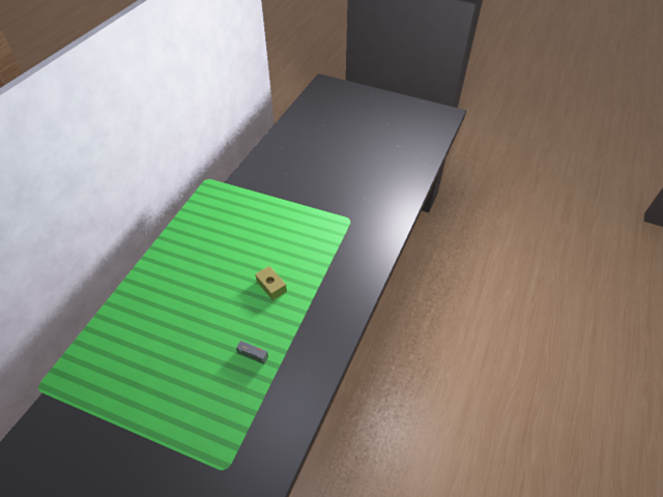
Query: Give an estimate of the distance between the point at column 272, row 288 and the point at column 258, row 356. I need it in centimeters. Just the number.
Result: 17.0
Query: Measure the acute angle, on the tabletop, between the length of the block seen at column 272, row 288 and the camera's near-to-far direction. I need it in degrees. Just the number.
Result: 38
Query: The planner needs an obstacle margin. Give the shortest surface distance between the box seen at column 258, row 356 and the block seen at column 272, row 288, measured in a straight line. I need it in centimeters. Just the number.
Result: 13.0
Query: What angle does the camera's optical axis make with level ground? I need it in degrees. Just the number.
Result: 50
